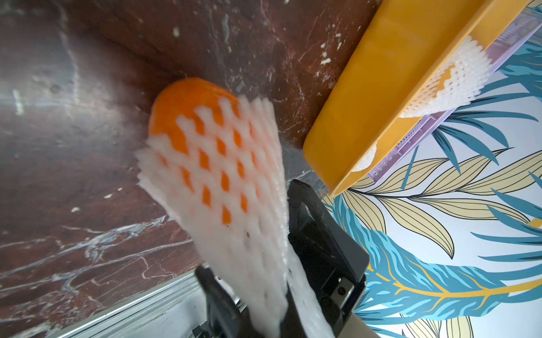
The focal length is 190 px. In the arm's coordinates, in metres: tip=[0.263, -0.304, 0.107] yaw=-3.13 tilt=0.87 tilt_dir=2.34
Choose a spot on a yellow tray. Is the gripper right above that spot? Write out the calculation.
Yellow tray: at (416, 31)
Spot straight below the gripper: (188, 154)
Offset right in the image ≈ 0.159 m
Offset up in the image ≈ 0.040 m
Image right, in the arm's axes = (cos(yaw), sin(yaw)) = (cos(-3.13), sin(-3.13)) = (-1.000, -0.012)
Image up, in the arm's axes = (-sin(yaw), cos(yaw)) = (0.012, -1.000)
Move = offset right × image right + offset up × image up = 0.159 × (-1.000, -0.012) + 0.040 × (0.012, -1.000) = (-0.159, -0.042) m
New position = tip + move = (0.263, -0.304) + (-0.159, -0.042) = (0.104, -0.346) m
Length of the move = √((-0.159)² + (-0.042)²) = 0.164 m
Lined up (within 0.02 m)? 0.164 ≥ 0.02, so no
